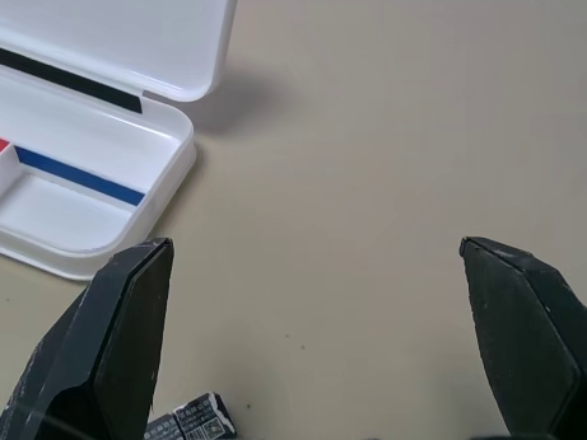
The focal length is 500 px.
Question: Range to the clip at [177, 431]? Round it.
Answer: About 14 cm.

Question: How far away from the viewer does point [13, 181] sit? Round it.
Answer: Maybe 20 cm.

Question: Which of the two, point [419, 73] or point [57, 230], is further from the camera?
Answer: Probably point [419, 73].

